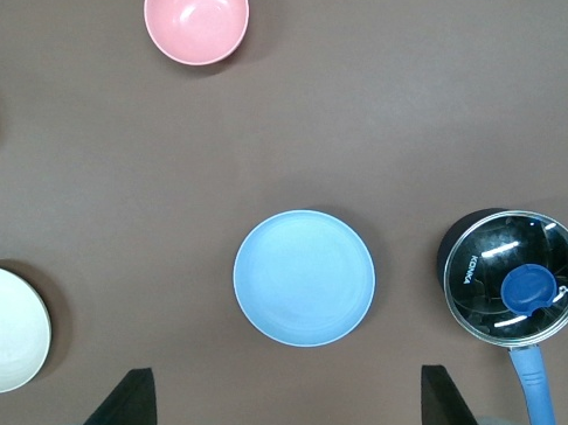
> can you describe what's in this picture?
a robot gripper's view of some round dishes in pink, blue and white, plus a lidded pan with a handle on the right.
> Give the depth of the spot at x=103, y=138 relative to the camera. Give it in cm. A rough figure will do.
around 67 cm
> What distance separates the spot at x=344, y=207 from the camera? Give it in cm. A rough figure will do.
around 63 cm
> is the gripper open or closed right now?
the gripper is open, with its two jaws well apart.
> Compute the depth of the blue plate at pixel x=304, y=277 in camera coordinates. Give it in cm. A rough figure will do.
around 63 cm
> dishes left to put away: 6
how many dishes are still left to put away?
there are 6 dishes left to put away.
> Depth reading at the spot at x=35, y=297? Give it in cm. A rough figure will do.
around 70 cm
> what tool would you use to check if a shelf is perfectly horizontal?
a spirit level
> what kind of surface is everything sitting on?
a plain grayish-brown surface
